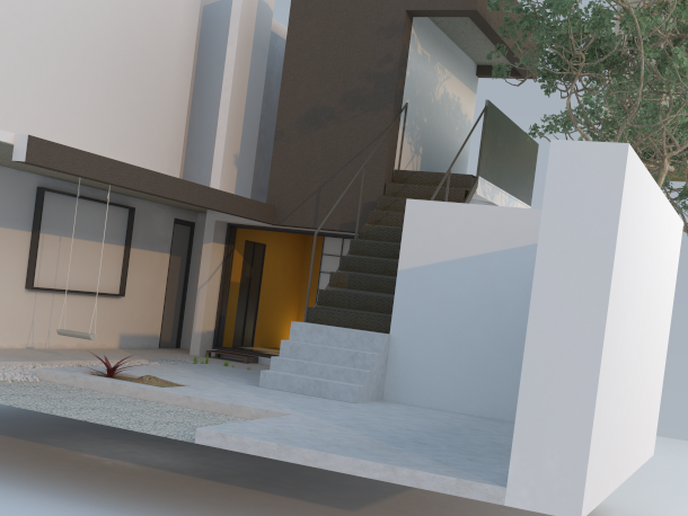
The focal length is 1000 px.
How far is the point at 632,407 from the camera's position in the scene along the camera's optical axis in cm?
786

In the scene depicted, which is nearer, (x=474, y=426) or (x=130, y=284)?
(x=474, y=426)

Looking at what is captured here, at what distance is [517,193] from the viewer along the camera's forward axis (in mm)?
15434

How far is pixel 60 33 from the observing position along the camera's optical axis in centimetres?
1260

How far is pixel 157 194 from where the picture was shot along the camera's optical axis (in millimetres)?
11428

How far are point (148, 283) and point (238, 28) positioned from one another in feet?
13.2

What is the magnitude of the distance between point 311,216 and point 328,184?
1.67 ft

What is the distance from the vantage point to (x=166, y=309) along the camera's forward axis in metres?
15.4

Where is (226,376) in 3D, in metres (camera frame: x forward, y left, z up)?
(11.42, 1.36, -1.37)

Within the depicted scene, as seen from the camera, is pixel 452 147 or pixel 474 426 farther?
pixel 452 147

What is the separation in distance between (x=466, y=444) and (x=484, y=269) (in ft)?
9.50

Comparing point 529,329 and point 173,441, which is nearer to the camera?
point 529,329

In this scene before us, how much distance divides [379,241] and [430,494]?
3857mm

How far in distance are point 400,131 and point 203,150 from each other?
3689 millimetres

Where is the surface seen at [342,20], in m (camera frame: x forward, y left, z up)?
(13.93, 0.02, 3.27)

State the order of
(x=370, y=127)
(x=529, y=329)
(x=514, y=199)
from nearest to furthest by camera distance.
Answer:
(x=529, y=329) < (x=370, y=127) < (x=514, y=199)

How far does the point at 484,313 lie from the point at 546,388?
4334mm

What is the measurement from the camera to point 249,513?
315 inches

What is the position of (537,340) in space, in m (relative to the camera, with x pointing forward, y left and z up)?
(6.31, -1.23, -0.53)

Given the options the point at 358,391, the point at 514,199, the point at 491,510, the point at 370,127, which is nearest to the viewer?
the point at 491,510

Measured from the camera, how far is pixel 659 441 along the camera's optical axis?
57.0 feet

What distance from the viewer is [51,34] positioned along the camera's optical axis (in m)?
12.5

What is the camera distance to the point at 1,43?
1170 cm
